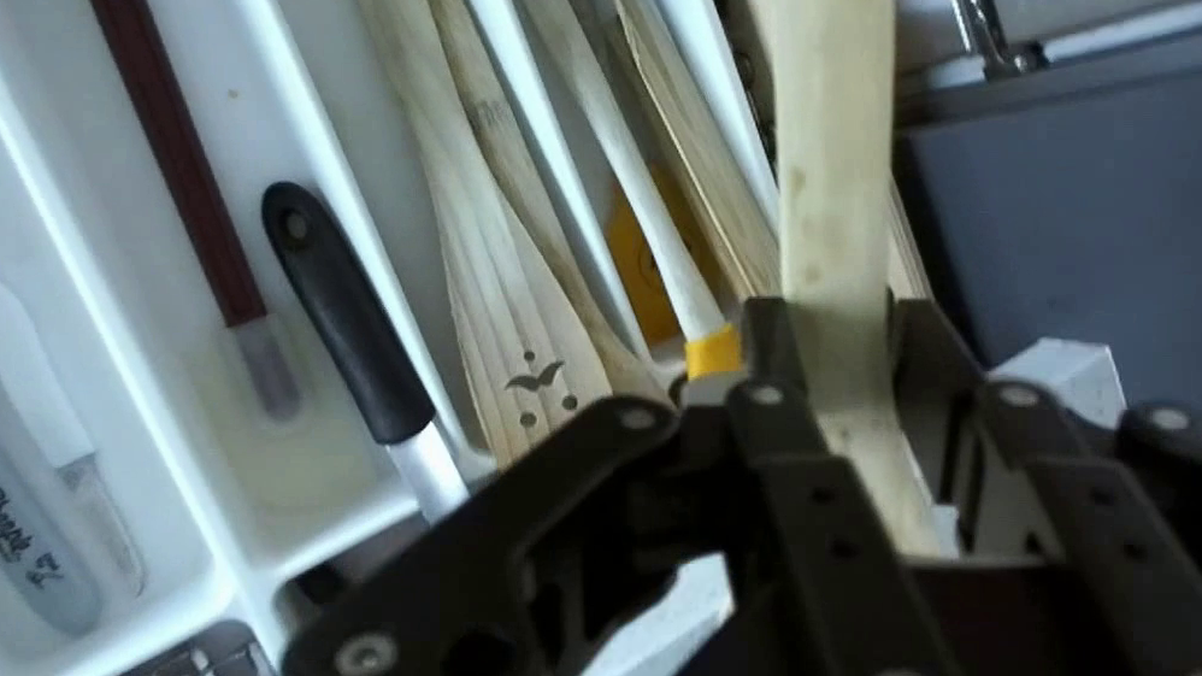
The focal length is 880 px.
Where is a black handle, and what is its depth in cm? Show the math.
Pixel: (319, 263)
Edges: (277, 183), (412, 435)
Apparent span = sqrt((412 - 277)^2 + (435 - 183)^2) = 286 px
Actual span: about 12.1 cm
Distance from the camera = focal length * actual span / apparent span = 880 * 12.1 / 286 = 37.2 cm
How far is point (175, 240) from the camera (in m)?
0.362
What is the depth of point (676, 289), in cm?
41.3
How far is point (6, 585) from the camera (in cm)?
33.6
